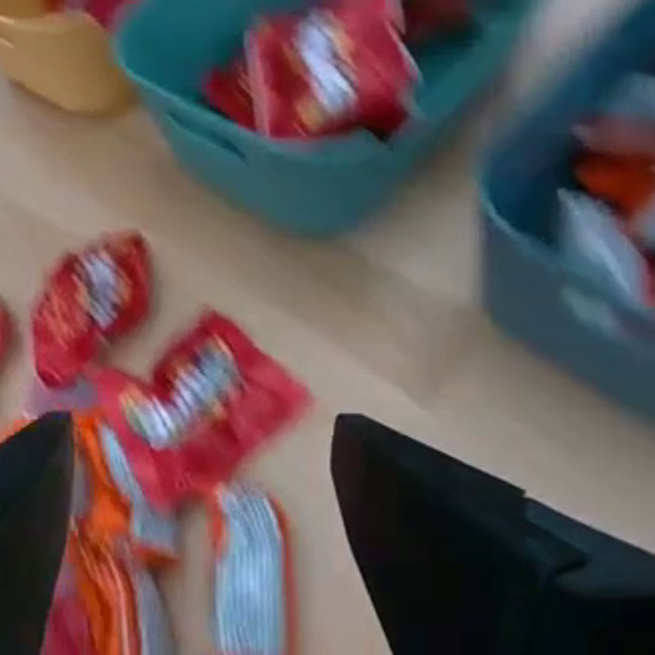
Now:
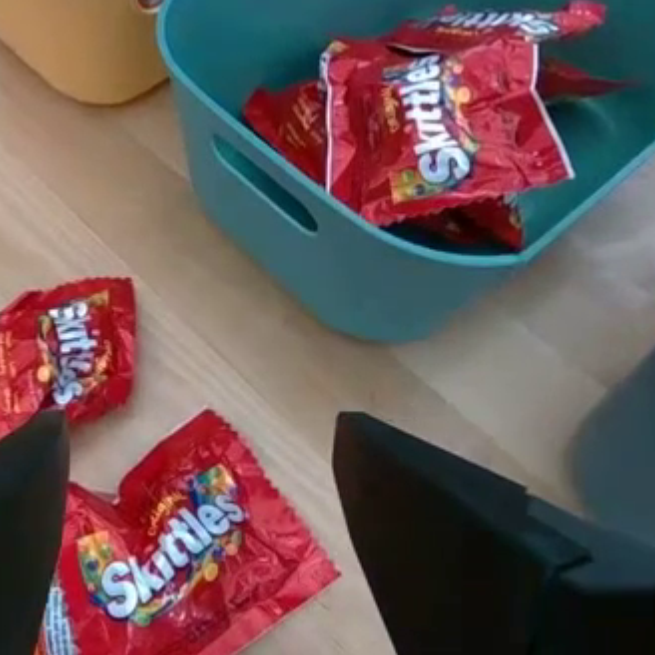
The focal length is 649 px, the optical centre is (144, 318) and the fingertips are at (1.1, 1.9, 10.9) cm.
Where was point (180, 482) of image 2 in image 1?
[194, 357]
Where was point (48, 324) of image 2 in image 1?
[84, 273]
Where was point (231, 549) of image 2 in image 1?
[235, 395]
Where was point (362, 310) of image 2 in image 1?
[303, 215]
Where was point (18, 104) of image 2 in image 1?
[39, 126]
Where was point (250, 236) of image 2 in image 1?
[217, 179]
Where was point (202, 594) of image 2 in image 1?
[217, 427]
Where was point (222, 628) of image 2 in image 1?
[233, 444]
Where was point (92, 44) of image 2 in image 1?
[83, 69]
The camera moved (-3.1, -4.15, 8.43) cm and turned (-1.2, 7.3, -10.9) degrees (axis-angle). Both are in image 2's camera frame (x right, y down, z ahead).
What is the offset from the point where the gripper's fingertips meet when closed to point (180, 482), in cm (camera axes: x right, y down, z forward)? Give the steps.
Same point in image 1: (194, 357)
Lens distortion: small
Corrected for the turn = (194, 357) rotated by (1.2, -7.3, 10.9) degrees = (105, 344)
Shift in y = 344 − 482 = -138 px
Pixels from centre = 344 − 318 = 26 px
Depth = (focal length × move down − pixels from centre × move ahead) / shift = (649 × (-4.15) − 26 × 8.43) / (-138) = (-2693.35 − 219.18) / (-138) = -2912.53 / (-138) = 21.1 cm
Right of the camera = (x − centre x) × depth / focal length = (180 − 144) × 21.1 / 649 = 1.2 cm
Down from the camera = (y − centre y) × depth / focal length = (482 − 318) × 21.1 / 649 = 5.3 cm
Offset = (right, down, depth) − fingertips = (1.2, 5.3, 21.1) − (1.1, 1.9, 10.9) = (0.1, 3.4, 10.2) cm
If I closed now, would that point be between the fingertips? no
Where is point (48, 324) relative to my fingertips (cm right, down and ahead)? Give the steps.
Same point in image 1: (84, 273)
Lens distortion: small
Corrected for the turn = (84, 273) rotated by (1.2, -7.3, 10.9) degrees = (11, 240)
Shift in y = 240 − 324 = -84 px
Pixels from centre = 240 − 318 = -78 px
Depth = (focal length × move down − pixels from centre × move ahead) / shift = (649 × (-4.15) − (-78) × 8.43) / (-84) = (-2693.35 − (-657.54)) / (-84) = -2035.81 / (-84) = 24.2 cm
Right of the camera = (x − centre x) × depth / focal length = (48 − 144) × 24.2 / 649 = -3.6 cm
Down from the camera = (y − centre y) × depth / focal length = (324 − 318) × 24.2 / 649 = 0.2 cm
Offset = (right, down, depth) − fingertips = (-3.6, 0.2, 24.2) − (1.1, 1.9, 10.9) = (-4.7, -1.7, 13.3) cm
If I closed now, would that point be between the fingertips? no
